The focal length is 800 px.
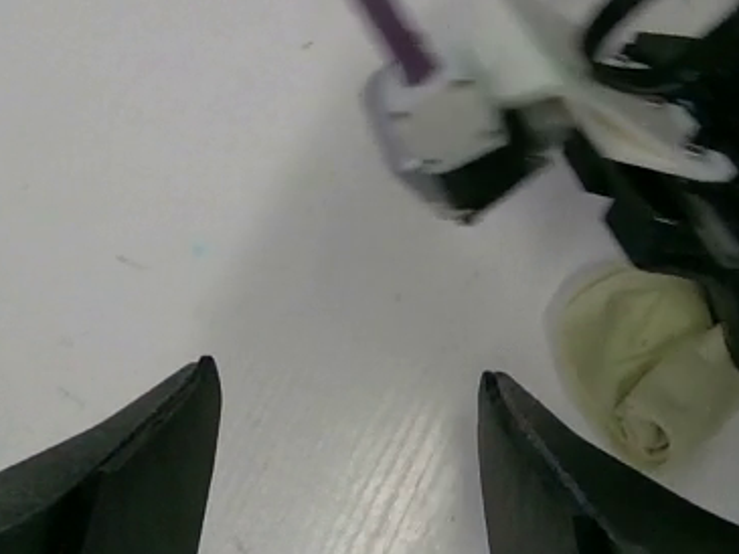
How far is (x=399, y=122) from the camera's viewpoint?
0.178 meters

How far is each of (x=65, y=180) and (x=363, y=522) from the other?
210 millimetres

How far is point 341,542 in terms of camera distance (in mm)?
313

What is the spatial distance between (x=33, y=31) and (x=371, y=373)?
0.806 feet

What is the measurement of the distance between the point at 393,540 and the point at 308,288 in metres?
0.109

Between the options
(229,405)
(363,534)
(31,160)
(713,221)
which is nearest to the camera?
(713,221)

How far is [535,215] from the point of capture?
1.065ft

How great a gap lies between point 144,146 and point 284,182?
72mm

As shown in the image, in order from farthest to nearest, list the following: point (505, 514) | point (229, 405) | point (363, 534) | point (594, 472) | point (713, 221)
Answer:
1. point (229, 405)
2. point (363, 534)
3. point (713, 221)
4. point (505, 514)
5. point (594, 472)

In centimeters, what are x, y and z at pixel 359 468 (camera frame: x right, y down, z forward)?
(-0.4, 7.7, 31.8)

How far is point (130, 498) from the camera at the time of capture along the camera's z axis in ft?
0.318

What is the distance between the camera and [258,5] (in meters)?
0.374

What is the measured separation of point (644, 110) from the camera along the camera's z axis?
0.187m

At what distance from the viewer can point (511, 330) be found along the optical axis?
317 millimetres

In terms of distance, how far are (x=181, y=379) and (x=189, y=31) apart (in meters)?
0.285

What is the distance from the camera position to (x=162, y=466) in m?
0.110

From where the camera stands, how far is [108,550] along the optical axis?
8.9cm

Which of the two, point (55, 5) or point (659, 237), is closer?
point (659, 237)

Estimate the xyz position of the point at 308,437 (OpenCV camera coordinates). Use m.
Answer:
(-0.025, 0.066, 0.325)

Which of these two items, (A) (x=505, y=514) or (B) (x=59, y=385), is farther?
(B) (x=59, y=385)

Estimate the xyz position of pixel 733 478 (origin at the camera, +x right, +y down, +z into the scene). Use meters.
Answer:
(0.135, 0.075, 0.288)

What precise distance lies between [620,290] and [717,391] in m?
0.052

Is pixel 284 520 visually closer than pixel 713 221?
No
